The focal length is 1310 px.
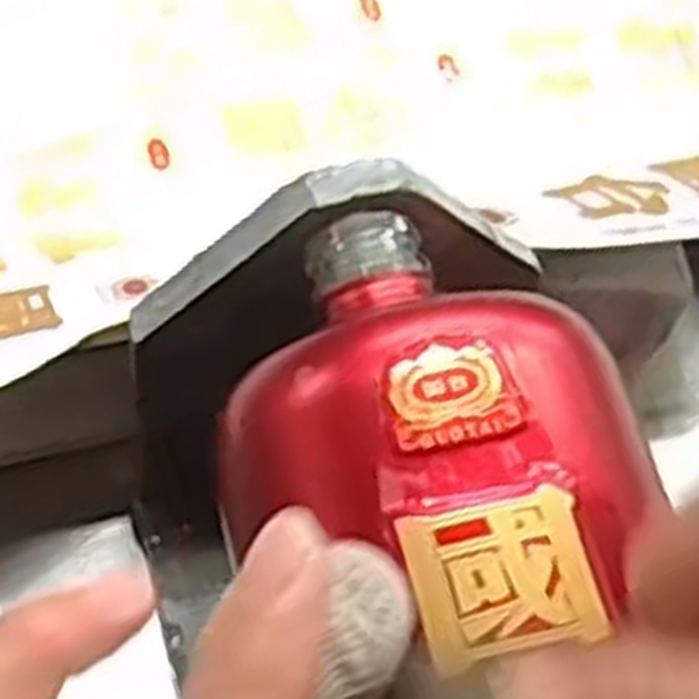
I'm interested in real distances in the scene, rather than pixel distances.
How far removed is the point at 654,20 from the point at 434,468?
246mm

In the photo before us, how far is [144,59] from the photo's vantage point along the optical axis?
39.3 cm

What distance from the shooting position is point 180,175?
0.375 meters

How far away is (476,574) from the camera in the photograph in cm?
22.2

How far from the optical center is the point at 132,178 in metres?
0.373

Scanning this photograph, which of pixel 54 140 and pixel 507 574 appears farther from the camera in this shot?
pixel 54 140

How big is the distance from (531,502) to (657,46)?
236 millimetres

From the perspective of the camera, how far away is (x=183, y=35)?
39.8cm

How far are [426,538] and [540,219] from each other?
155 mm

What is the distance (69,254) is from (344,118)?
0.093 meters

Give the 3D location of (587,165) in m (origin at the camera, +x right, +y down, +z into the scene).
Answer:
(0.067, -0.053, 0.387)

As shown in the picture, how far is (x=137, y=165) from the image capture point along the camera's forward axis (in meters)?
0.375

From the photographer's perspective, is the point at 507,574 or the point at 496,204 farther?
the point at 496,204

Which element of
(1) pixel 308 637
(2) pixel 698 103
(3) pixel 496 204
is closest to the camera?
(1) pixel 308 637

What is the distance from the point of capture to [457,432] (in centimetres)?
23.0

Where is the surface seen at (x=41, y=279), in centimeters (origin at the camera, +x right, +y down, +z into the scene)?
(-8.2, -1.9, 34.3)

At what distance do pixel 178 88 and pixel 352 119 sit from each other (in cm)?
5.3

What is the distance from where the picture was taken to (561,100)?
0.404m

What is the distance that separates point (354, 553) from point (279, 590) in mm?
29

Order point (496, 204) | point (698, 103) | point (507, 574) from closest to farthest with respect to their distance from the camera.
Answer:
1. point (507, 574)
2. point (496, 204)
3. point (698, 103)

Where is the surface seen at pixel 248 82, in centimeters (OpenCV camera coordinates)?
(-3.0, -8.0, 39.2)

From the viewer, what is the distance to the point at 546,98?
1.327ft
